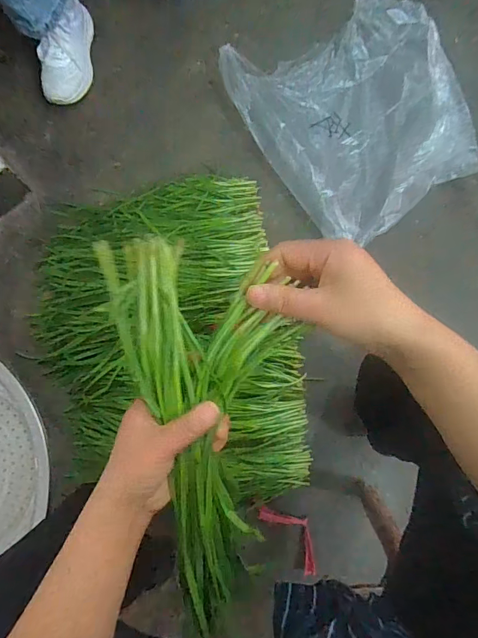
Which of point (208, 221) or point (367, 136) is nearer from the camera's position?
point (208, 221)

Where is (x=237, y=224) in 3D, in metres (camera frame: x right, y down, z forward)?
(-0.002, -0.181, 0.751)

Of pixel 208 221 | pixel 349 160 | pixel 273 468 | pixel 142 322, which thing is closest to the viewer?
pixel 142 322

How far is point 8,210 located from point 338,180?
0.70 m

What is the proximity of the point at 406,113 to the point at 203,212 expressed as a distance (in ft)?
1.70

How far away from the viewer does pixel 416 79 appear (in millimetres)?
856

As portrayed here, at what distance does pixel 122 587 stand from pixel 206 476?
101 mm

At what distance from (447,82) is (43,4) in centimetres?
82.0

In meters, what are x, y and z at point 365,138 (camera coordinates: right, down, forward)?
(0.277, -0.395, 0.854)

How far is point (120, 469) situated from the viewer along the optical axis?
303 mm

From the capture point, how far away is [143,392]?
0.30 meters

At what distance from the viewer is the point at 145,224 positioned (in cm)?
75.8

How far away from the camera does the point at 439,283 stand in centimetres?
90.4

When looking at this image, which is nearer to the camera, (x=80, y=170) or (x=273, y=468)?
(x=273, y=468)

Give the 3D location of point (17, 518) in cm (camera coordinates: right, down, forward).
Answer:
(-41.4, 37.2, 73.9)

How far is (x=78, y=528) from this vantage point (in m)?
0.29

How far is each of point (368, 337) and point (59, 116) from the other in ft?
2.99

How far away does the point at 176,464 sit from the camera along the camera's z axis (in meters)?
0.31

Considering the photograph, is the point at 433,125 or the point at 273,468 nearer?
the point at 273,468

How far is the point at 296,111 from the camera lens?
83.8 centimetres

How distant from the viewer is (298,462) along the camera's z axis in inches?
27.45

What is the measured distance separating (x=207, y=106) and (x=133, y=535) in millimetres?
821

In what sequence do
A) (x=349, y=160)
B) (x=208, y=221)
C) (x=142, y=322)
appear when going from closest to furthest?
(x=142, y=322), (x=208, y=221), (x=349, y=160)
